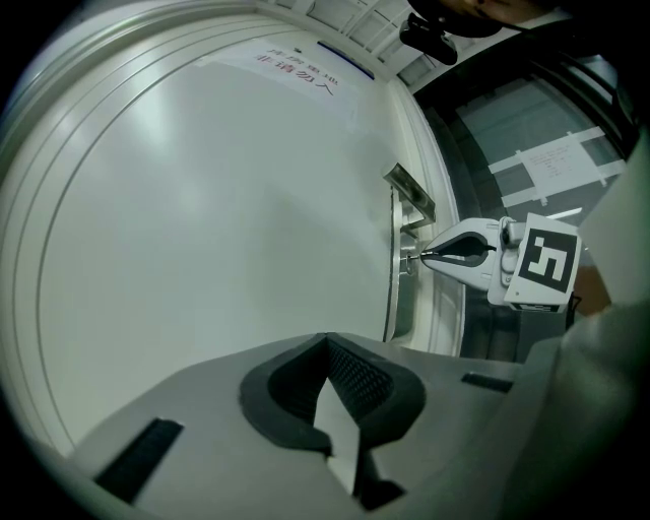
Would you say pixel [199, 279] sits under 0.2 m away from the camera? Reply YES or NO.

YES

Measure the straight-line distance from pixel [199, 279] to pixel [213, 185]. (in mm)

87 mm

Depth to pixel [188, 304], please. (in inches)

3.8 in

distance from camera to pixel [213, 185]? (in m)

0.116 m

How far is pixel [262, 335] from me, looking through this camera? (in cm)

12.4 cm

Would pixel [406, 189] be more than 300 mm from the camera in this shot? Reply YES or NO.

NO

